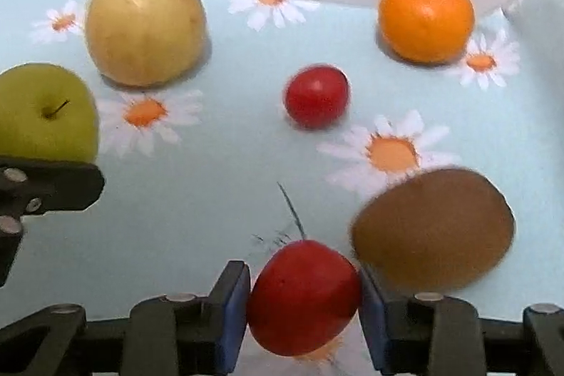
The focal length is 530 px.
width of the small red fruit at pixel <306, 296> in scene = 1.0in
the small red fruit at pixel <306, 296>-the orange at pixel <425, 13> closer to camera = the small red fruit
